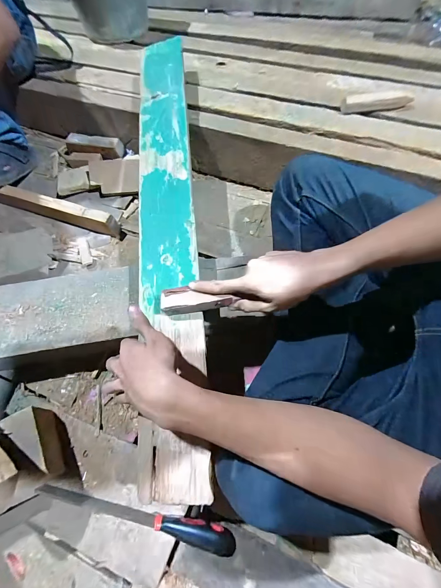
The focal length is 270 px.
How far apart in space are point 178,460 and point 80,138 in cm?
83.8

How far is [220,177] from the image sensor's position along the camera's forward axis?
0.722 meters

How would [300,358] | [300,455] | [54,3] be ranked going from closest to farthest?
[300,455] < [300,358] < [54,3]

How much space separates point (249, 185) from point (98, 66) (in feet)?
1.990

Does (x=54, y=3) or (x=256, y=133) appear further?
(x=54, y=3)

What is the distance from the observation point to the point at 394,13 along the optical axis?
1073 mm

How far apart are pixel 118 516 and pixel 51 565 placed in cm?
12.4

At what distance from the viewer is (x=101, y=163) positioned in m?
0.687

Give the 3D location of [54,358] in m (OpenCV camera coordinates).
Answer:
(-0.318, 0.124, 0.494)

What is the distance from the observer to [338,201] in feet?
1.494

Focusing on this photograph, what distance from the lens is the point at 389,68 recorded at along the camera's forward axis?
2.298 ft

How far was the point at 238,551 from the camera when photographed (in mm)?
391

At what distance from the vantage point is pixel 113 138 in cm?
70.5

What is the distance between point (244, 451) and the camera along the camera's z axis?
0.252m

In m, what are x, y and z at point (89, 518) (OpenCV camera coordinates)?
(-0.205, 0.347, 0.403)

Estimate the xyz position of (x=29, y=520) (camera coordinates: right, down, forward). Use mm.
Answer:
(-299, 352, 401)

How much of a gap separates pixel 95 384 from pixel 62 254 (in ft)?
1.046

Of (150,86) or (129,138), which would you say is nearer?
(150,86)

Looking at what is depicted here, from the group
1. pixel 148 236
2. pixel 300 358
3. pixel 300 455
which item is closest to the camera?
pixel 300 455

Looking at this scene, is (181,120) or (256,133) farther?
(256,133)

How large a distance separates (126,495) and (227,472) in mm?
234

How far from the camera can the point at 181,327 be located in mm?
397

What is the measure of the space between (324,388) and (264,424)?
0.435 ft
